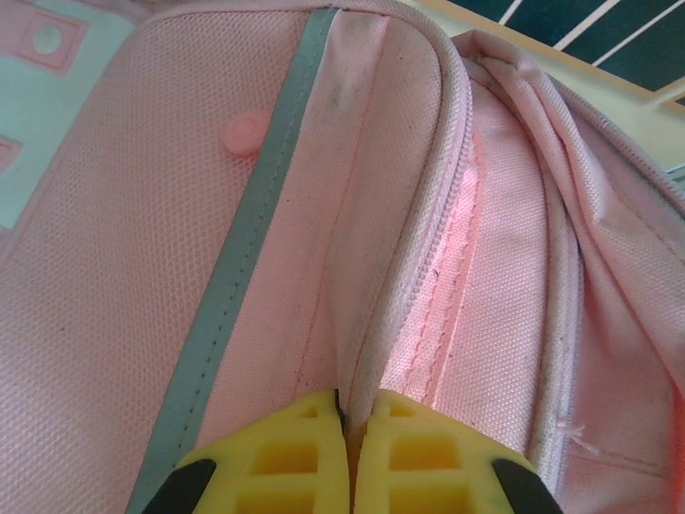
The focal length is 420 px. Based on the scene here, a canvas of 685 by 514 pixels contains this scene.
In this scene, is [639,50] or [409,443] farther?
[639,50]

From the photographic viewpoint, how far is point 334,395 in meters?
0.086

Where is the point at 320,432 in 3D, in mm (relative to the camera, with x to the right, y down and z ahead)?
(-3, 29, 72)

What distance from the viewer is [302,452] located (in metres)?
0.071

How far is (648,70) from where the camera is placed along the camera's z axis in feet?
1.363

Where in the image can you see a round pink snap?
[244, 131]

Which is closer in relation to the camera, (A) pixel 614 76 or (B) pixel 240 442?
(B) pixel 240 442

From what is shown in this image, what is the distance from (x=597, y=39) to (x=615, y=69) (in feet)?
0.201

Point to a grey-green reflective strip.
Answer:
[247, 246]

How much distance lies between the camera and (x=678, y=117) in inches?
19.88

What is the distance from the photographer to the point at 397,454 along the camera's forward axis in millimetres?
69

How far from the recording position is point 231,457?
0.211 ft

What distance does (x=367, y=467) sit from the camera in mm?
62

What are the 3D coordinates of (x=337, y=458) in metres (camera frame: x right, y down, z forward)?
(0.000, 0.030, 0.064)

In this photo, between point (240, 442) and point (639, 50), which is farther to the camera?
point (639, 50)

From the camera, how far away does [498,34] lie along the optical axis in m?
0.355

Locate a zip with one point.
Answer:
[450, 237]

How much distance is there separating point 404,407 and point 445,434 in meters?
0.012

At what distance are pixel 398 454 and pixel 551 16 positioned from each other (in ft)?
1.287

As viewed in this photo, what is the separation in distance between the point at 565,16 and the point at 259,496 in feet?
1.364
